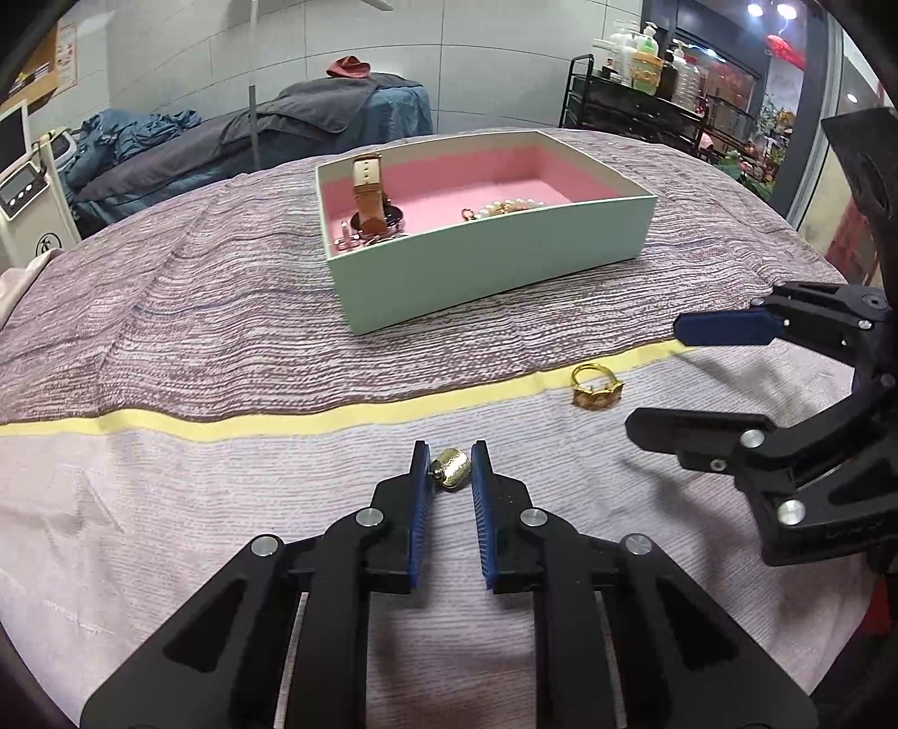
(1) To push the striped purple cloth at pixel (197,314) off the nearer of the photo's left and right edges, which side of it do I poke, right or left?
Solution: right
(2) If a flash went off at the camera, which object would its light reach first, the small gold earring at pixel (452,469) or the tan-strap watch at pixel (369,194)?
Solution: the small gold earring
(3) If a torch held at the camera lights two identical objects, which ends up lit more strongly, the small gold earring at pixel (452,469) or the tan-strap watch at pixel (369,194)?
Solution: the small gold earring
